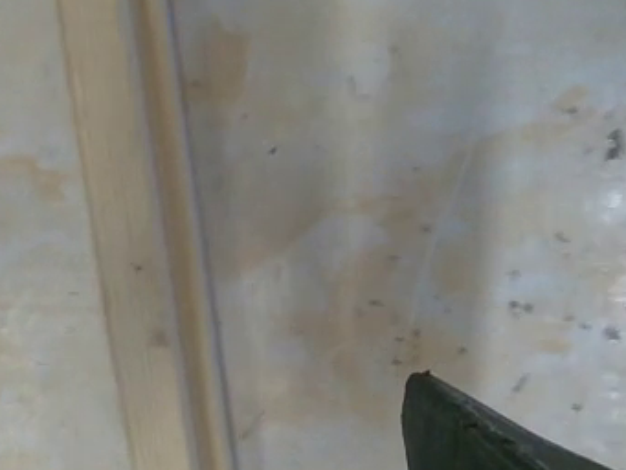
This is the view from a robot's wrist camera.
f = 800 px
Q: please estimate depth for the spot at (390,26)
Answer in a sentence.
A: The camera sees the spot at (390,26) at a depth of 18.2 cm.
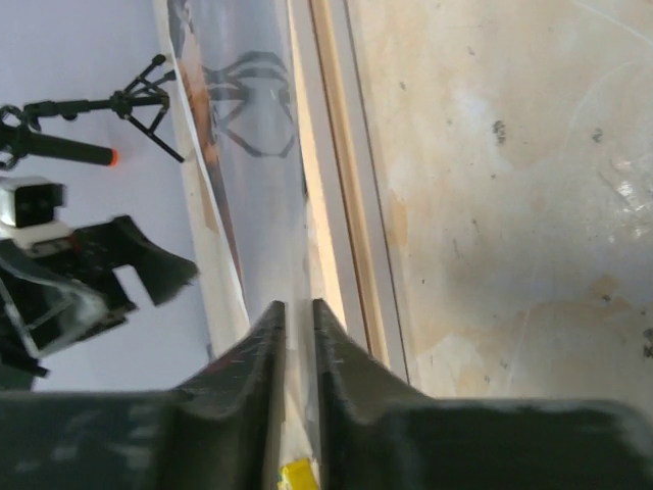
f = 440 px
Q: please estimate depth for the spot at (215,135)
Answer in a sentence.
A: The camera sees the spot at (215,135) at a depth of 41.0 cm.
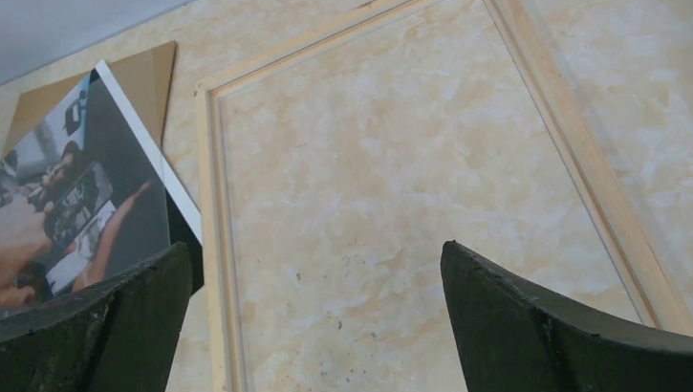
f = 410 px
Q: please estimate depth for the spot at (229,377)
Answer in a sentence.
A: The camera sees the spot at (229,377) at a depth of 33.8 cm.
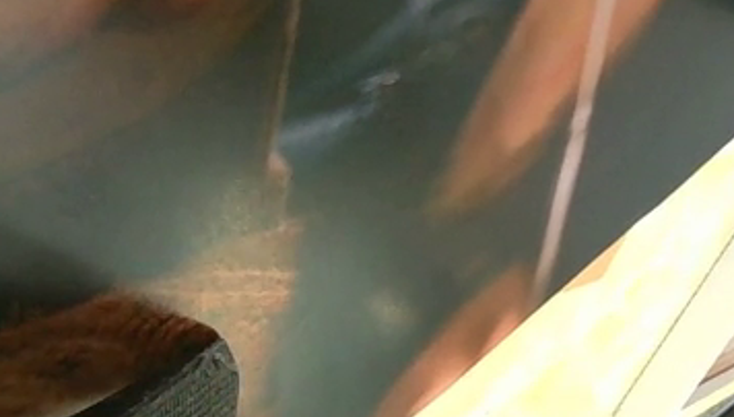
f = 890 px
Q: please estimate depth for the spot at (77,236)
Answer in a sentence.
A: The camera sees the spot at (77,236) at a depth of 11.8 cm.
